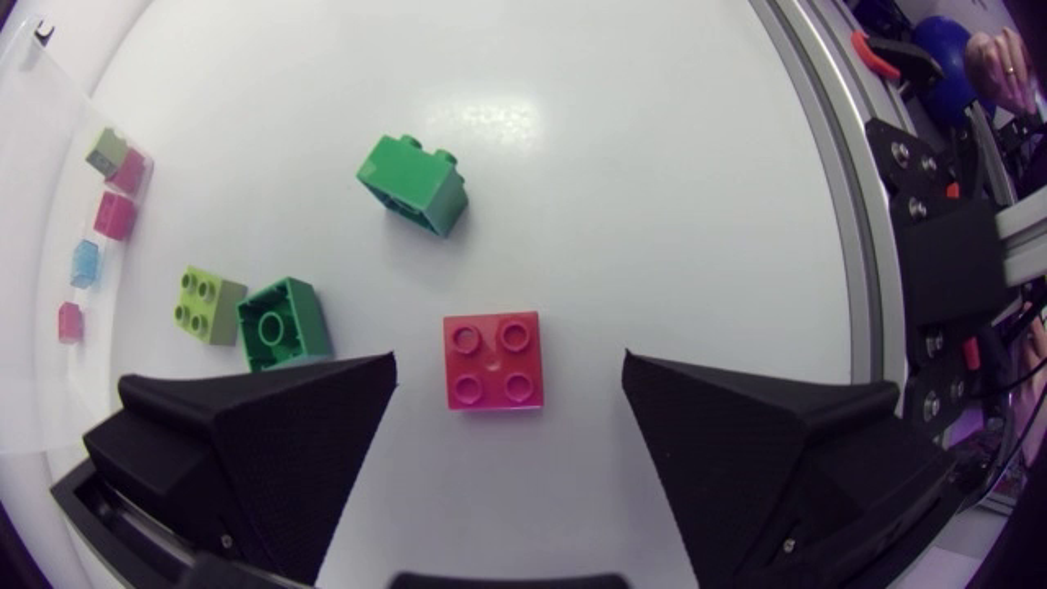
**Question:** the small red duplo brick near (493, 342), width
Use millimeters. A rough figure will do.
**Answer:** Approximately 31 millimeters.

